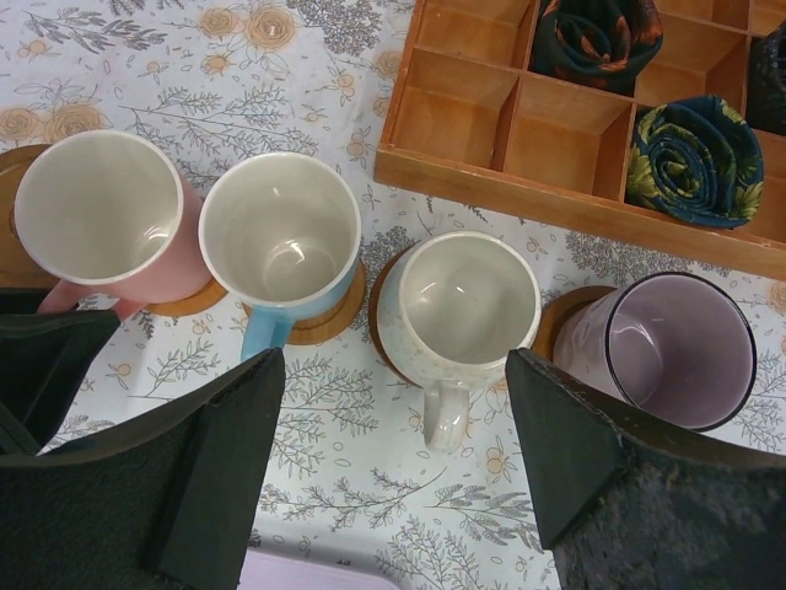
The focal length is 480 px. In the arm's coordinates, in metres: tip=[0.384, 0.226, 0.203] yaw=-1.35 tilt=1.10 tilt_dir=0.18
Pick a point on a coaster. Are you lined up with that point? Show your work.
Coaster: at (315, 331)
Where the gripper would land, going straight down: (379, 390)
Offset right in the picture ≈ -0.045 m
Offset up in the picture ≈ 0.040 m
Picture right, in the arm's axes = (cos(yaw), sin(yaw)) = (cos(-1.35), sin(-1.35)) = (0.219, -0.976)
Picture up, in the arm's axes = (-sin(yaw), cos(yaw)) = (0.976, 0.219)
Move = offset right × picture right + offset up × picture up = -0.045 × (0.219, -0.976) + 0.040 × (0.976, 0.219) = (0.029, 0.053) m
New position = tip + move = (0.384, 0.226) + (0.029, 0.053) = (0.413, 0.279) m
Length of the move = √(0.029² + 0.053²) = 0.060 m
Lined up (within 0.02 m)? 0.060 ≥ 0.02, so no
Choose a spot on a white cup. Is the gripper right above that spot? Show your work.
White cup: at (459, 298)
Where the gripper would land, going straight down: (379, 390)
Offset right in the picture ≈ 0.057 m
Offset up in the picture ≈ 0.064 m
Picture right, in the arm's axes = (cos(yaw), sin(yaw)) = (cos(-1.35), sin(-1.35)) = (0.219, -0.976)
Picture up, in the arm's axes = (-sin(yaw), cos(yaw)) = (0.976, 0.219)
Move = offset right × picture right + offset up × picture up = 0.057 × (0.219, -0.976) + 0.064 × (0.976, 0.219) = (0.075, -0.042) m
New position = tip + move = (0.384, 0.226) + (0.075, -0.042) = (0.459, 0.184) m
Length of the move = √(0.075² + (-0.042)²) = 0.086 m
Lined up (within 0.02 m)? 0.086 ≥ 0.02, so no
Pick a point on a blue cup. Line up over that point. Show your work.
Blue cup: at (279, 221)
Where the gripper would land, going straight down: (379, 390)
Offset right in the picture ≈ -0.067 m
Offset up in the picture ≈ 0.105 m
Picture right, in the arm's axes = (cos(yaw), sin(yaw)) = (cos(-1.35), sin(-1.35)) = (0.219, -0.976)
Picture up, in the arm's axes = (-sin(yaw), cos(yaw)) = (0.976, 0.219)
Move = offset right × picture right + offset up × picture up = -0.067 × (0.219, -0.976) + 0.105 × (0.976, 0.219) = (0.088, 0.088) m
New position = tip + move = (0.384, 0.226) + (0.088, 0.088) = (0.472, 0.314) m
Length of the move = √(0.088² + 0.088²) = 0.124 m
Lined up before the move (within 0.02 m)? 0.124 ≥ 0.02, so no
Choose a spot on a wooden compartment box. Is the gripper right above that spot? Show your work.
Wooden compartment box: at (484, 132)
Where the gripper would land, going straight down: (379, 390)
Offset right in the picture ≈ 0.082 m
Offset up in the picture ≈ 0.200 m
Picture right, in the arm's axes = (cos(yaw), sin(yaw)) = (cos(-1.35), sin(-1.35)) = (0.219, -0.976)
Picture up, in the arm's axes = (-sin(yaw), cos(yaw)) = (0.976, 0.219)
Move = offset right × picture right + offset up × picture up = 0.082 × (0.219, -0.976) + 0.200 × (0.976, 0.219) = (0.213, -0.036) m
New position = tip + move = (0.384, 0.226) + (0.213, -0.036) = (0.597, 0.190) m
Length of the move = √(0.213² + (-0.036)²) = 0.216 m
Lined up (within 0.02 m)? 0.216 ≥ 0.02, so no
